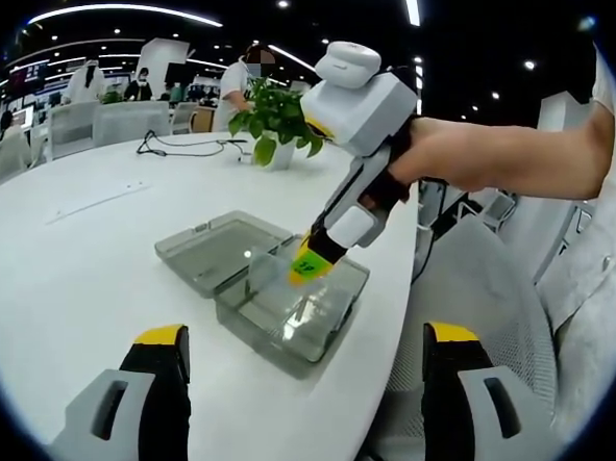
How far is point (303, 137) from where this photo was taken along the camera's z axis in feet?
2.16

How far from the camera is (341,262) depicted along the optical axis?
0.934 feet

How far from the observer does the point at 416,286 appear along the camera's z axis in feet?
1.15

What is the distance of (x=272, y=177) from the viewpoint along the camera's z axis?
63.2 centimetres

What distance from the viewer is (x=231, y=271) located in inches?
9.23

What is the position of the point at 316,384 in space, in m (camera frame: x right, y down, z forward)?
(0.009, 0.145, 0.170)

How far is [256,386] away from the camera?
0.504 feet

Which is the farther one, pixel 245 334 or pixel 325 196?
pixel 325 196

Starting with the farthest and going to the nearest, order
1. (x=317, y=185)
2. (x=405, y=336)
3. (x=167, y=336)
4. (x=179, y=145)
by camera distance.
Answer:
(x=179, y=145) > (x=317, y=185) > (x=405, y=336) > (x=167, y=336)

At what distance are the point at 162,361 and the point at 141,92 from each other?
166.99 inches

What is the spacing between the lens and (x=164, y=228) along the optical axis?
0.30 m

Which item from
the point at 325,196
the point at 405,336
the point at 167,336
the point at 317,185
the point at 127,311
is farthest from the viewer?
the point at 317,185

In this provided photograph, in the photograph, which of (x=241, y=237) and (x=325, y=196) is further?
(x=325, y=196)

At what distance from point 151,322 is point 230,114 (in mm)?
1564

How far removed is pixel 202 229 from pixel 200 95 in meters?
5.07

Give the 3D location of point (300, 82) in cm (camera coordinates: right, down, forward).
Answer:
(-16.8, -376.5, 466.7)

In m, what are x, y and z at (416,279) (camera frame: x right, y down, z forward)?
(0.205, 0.092, 0.371)

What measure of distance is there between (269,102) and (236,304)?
627 millimetres

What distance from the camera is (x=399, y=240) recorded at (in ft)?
1.60

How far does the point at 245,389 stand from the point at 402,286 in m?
0.29

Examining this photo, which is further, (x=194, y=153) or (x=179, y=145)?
(x=179, y=145)

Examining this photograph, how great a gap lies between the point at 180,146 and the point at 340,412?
954 mm

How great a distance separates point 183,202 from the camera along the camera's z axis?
385mm
